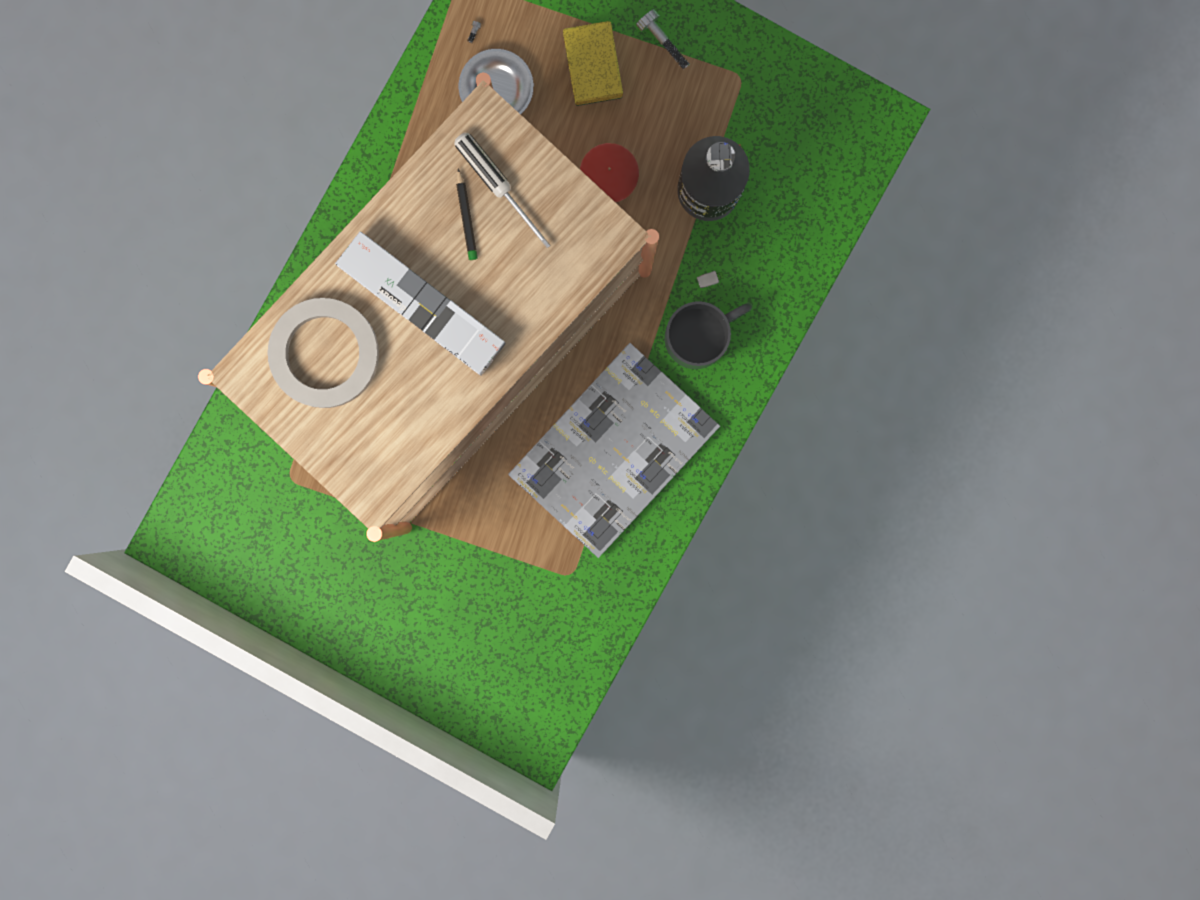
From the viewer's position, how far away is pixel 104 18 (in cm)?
364.2

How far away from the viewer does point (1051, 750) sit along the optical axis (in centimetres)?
362.5

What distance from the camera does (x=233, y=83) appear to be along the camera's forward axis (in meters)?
3.640

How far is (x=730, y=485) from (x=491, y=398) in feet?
3.691

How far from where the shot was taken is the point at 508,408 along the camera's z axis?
9.667ft

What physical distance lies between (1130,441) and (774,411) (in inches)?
20.73

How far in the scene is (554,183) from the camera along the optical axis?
8.388 ft

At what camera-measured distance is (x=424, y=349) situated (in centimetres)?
255.4

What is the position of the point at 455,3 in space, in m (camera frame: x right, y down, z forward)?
(-0.174, -0.538, 2.968)

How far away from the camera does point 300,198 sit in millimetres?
3638

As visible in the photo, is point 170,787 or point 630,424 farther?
point 170,787

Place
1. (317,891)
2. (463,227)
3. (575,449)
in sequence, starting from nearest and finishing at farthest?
1. (463,227)
2. (575,449)
3. (317,891)

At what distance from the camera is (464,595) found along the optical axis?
2.957 metres

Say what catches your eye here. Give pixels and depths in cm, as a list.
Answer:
- bowl (503,76): 296.3 cm
- screwdriver (490,175): 253.7 cm

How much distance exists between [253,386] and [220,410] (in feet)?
1.375

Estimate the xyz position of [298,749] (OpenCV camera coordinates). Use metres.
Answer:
(-0.443, 0.441, 3.625)

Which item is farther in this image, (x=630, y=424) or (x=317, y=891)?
(x=317, y=891)

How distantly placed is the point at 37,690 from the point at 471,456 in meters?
1.013
